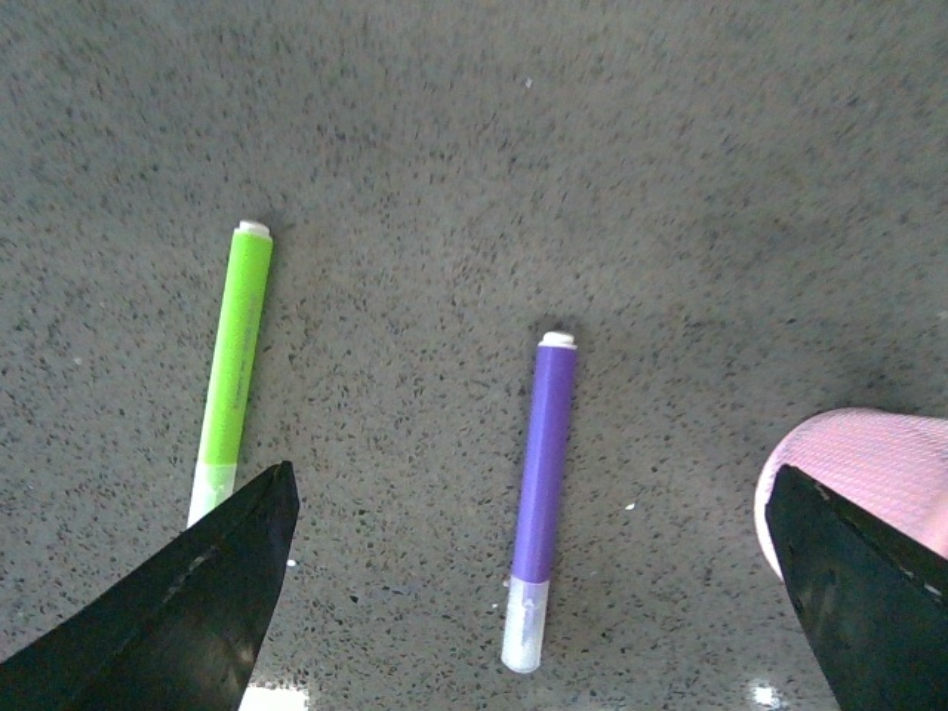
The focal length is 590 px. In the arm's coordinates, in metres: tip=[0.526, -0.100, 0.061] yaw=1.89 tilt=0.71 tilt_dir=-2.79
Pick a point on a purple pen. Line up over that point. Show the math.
Purple pen: at (544, 459)
Where the gripper would land: (500, 480)
Gap right in the image ≈ 0.016 m
Gap up in the image ≈ 0.008 m
Image right, in the arm's axes = (cos(yaw), sin(yaw)) = (cos(1.89), sin(1.89)) = (-0.314, 0.949)
Image up, in the arm's axes = (-sin(yaw), cos(yaw)) = (-0.949, -0.314)
Move = gap right × image right + gap up × image up = 0.016 × (-0.314, 0.949) + 0.008 × (-0.949, -0.314) = (-0.013, 0.013) m
Target = tip + move = (0.526, -0.100) + (-0.013, 0.013) = (0.513, -0.087) m
Distance to move = √((-0.013)² + 0.013²) = 0.018 m
Lined up before the move (within 0.02 m)? 0.018 < 0.02, so yes
